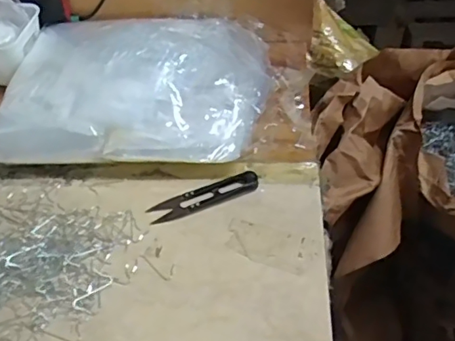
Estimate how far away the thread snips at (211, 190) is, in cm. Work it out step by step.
Endpoints: (151, 222), (258, 183)
Actual size ≈ 10.6 cm
Apparent size = √((258 − 151)² + (222 − 183)²) = 114 px
Focal length ≈ 530 px
Distance from the camera = focal length × actual size ÷ apparent size = 530 × 10.6 ÷ 114 = 49.3 cm
